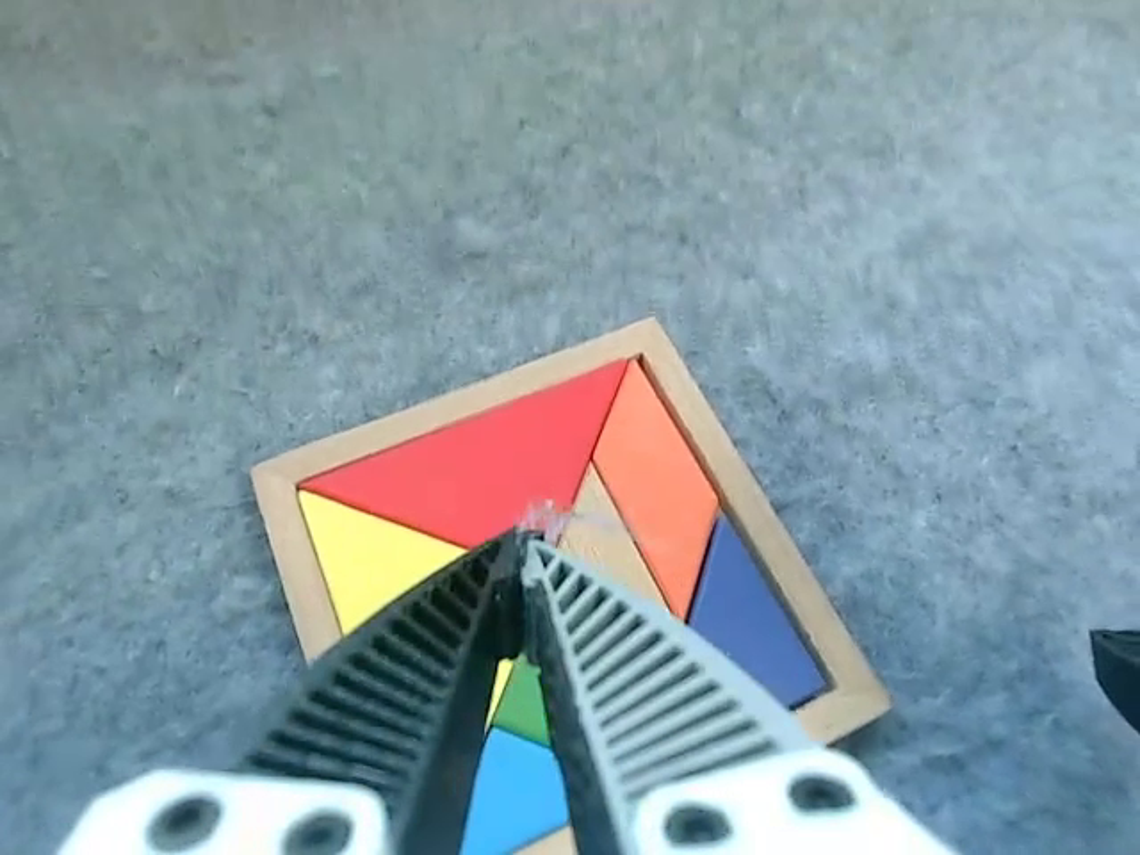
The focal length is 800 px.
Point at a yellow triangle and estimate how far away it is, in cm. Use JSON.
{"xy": [364, 558], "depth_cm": 20.5}
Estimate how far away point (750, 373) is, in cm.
24.4
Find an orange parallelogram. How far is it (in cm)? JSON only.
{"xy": [656, 483], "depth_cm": 21.6}
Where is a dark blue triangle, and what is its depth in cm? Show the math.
Position in the image: (756, 613)
Edges: (704, 562), (795, 706)
Span in the image = sqrt((795 - 704)**2 + (706 - 562)**2) = 170 px
Real span ~ 4.0 cm
Depth = focal length * real span / span in the image = 800 * 4.0 / 170 = 18.8 cm
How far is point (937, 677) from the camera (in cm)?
20.1
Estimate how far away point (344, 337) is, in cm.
25.0
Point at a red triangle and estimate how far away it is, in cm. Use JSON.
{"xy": [480, 464], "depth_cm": 21.8}
